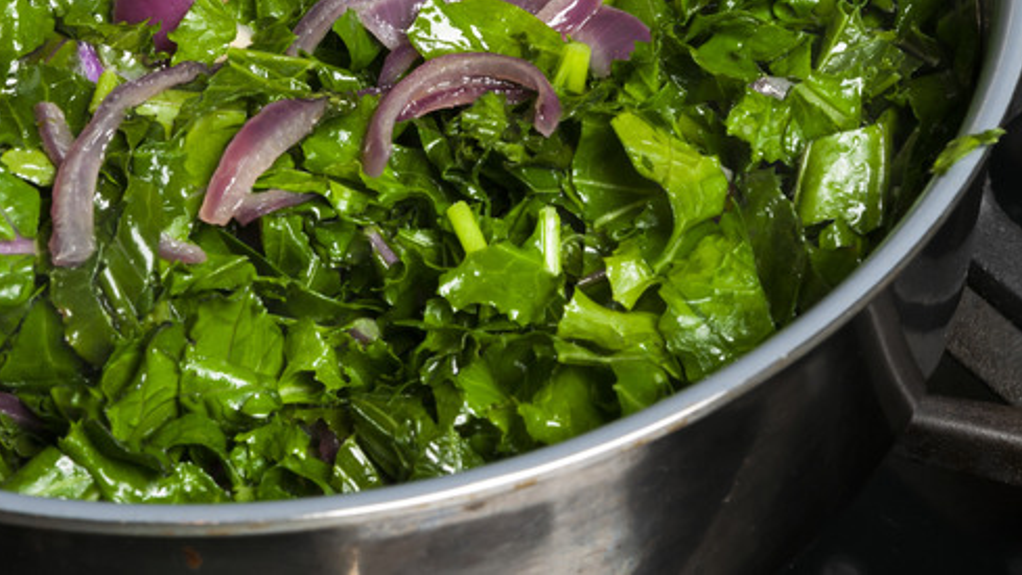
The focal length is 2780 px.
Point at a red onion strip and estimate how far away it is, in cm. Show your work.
Location: (90, 162)
Opposite edges: (53, 262), (184, 61)
Span in pixels = √((184 - 53)² + (262 - 61)²) = 240 px
True span ≈ 4.0 cm
Distance from the camera = focal length × true span / span in pixels = 2780 × 4.0 / 240 = 46.3 cm
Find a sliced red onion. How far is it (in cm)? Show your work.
Location: (592, 30)
Opposite edges: (352, 9), (646, 32)
Span in pixels = √((646 - 352)² + (32 - 9)²) = 295 px
True span ≈ 5.2 cm
Distance from the camera = focal length × true span / span in pixels = 2780 × 5.2 / 295 = 49.0 cm
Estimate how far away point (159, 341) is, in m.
0.45
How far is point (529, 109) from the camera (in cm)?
48.3
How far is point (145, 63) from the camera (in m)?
0.50
